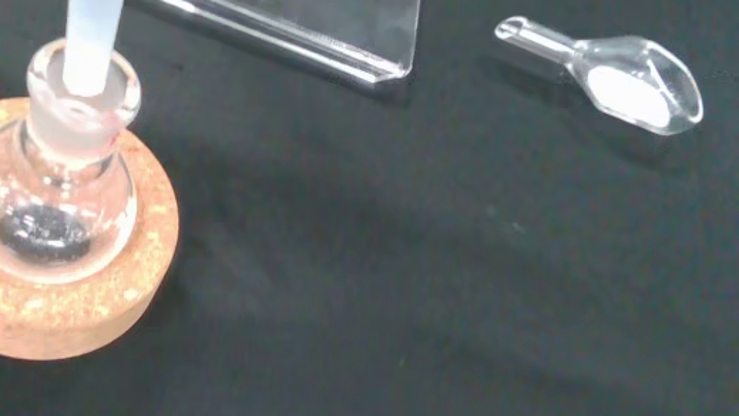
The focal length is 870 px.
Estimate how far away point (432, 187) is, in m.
0.353
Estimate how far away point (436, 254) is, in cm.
34.0
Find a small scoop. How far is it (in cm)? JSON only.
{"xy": [608, 70], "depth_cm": 40.5}
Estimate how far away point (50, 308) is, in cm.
24.8
